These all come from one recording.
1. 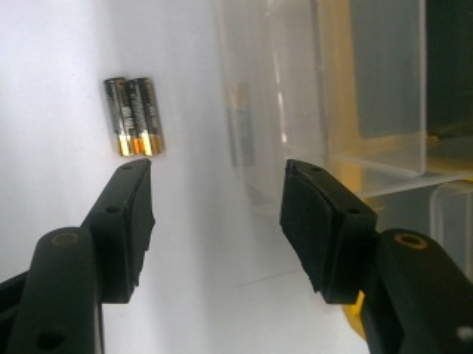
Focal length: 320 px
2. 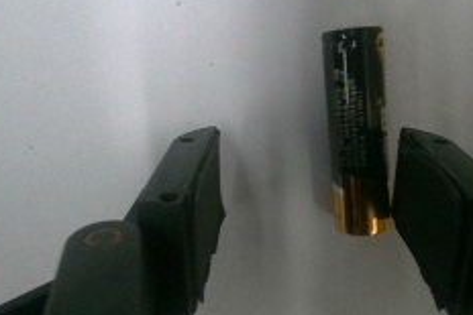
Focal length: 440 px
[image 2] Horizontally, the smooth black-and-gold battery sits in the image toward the right.
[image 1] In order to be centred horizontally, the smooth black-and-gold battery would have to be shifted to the right.
